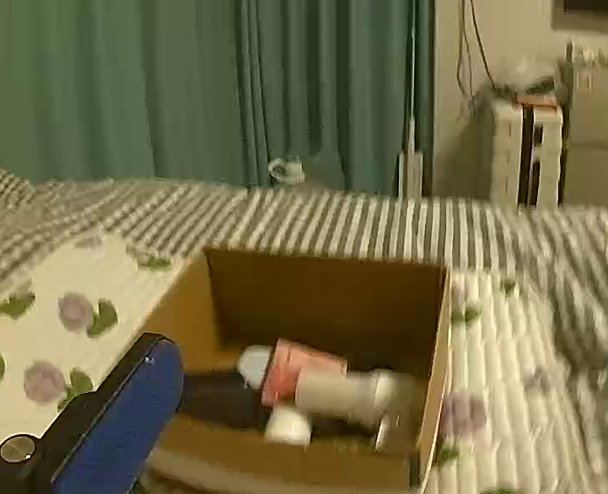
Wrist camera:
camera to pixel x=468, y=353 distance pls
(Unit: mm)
456

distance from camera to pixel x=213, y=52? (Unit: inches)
85.2

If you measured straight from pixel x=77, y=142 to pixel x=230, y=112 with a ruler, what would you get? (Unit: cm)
104.9

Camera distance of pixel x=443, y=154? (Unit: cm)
227.7

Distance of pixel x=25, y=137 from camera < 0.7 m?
no

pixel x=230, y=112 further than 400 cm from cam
no

